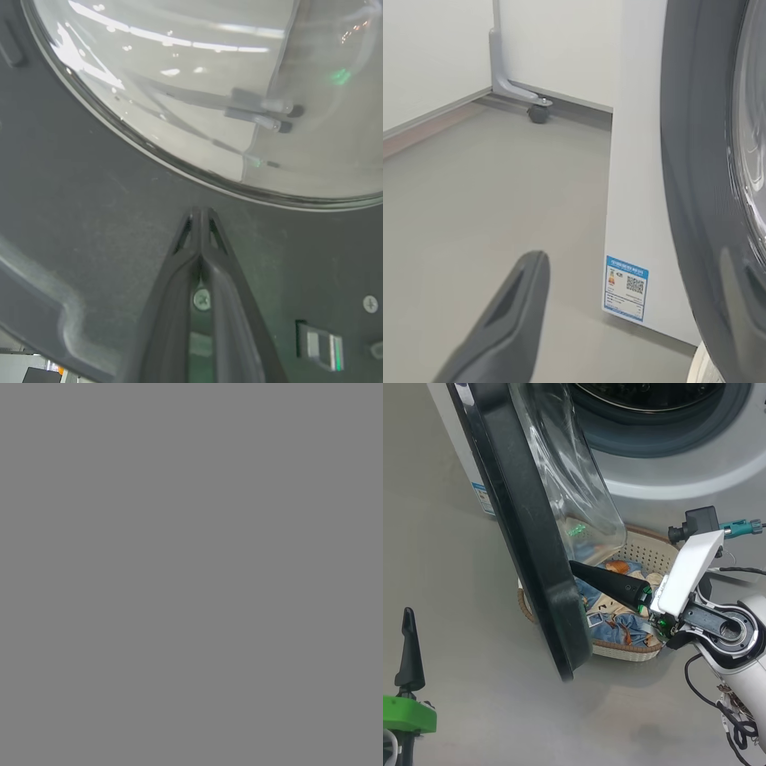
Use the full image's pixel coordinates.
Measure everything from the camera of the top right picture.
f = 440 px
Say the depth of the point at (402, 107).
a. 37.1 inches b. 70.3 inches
a. 37.1 inches
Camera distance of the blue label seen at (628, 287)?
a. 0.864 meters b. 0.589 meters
b. 0.589 meters
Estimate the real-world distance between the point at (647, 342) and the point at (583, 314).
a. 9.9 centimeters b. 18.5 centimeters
a. 9.9 centimeters
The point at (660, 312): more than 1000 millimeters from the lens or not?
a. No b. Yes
a. No
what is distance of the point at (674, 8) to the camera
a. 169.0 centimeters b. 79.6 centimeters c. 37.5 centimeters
c. 37.5 centimeters
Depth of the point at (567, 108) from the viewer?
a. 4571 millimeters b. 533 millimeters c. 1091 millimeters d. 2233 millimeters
c. 1091 millimeters
